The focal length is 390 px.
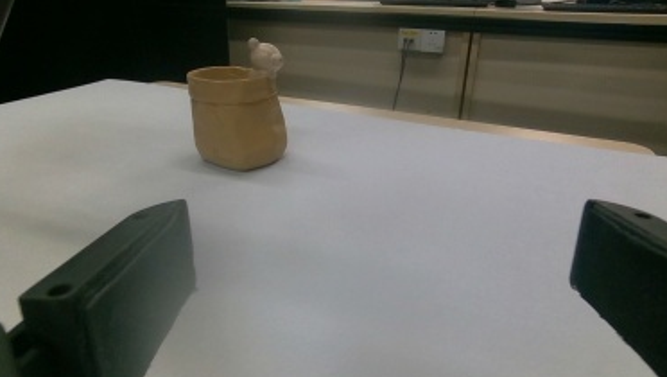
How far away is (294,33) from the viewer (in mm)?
1629

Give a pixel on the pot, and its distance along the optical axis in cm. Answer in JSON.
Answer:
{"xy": [237, 115], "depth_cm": 32.3}

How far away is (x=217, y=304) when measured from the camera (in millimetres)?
205

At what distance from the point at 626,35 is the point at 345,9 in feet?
3.001

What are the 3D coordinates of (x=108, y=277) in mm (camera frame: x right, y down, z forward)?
(-35, 14, 62)

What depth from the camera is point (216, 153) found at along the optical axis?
34.2cm

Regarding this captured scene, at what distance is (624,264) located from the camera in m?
0.068

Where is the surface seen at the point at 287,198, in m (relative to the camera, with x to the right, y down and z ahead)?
(-0.035, 0.007, 0.302)

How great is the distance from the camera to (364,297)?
20.7 centimetres

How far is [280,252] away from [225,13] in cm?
131.5

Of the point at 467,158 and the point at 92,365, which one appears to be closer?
the point at 92,365

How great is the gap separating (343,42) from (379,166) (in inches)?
52.45

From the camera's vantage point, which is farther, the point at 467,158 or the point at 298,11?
the point at 298,11

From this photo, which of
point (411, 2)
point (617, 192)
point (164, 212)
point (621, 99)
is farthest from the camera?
point (411, 2)

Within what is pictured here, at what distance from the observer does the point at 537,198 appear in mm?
297

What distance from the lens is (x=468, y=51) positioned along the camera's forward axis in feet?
4.577

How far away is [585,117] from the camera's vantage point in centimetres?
133.7

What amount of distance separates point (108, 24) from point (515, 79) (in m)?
1.297
